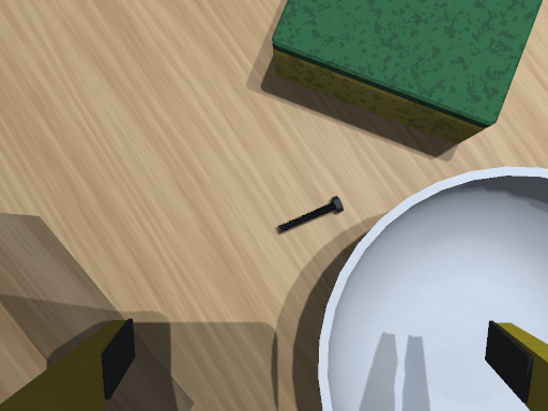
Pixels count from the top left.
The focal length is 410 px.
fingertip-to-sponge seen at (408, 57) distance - 10.6 cm.
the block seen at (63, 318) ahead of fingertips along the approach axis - 2.4 cm.
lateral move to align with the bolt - 0.7 cm to the right.
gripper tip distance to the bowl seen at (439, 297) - 7.9 cm.
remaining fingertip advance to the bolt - 6.3 cm.
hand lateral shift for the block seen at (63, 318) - 8.4 cm to the left.
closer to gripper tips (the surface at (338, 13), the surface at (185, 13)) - The surface at (338, 13).
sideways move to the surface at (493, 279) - 8.1 cm to the right.
